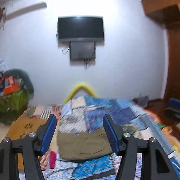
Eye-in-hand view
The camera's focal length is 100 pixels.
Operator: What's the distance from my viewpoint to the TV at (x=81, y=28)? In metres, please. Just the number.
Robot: 1.303
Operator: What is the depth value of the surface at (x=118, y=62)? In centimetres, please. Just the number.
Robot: 164.9
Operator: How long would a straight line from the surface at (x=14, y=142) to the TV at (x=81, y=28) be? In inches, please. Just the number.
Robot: 63.5
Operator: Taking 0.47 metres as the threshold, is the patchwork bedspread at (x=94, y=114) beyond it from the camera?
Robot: Yep
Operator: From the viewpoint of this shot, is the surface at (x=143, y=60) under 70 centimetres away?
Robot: Nope
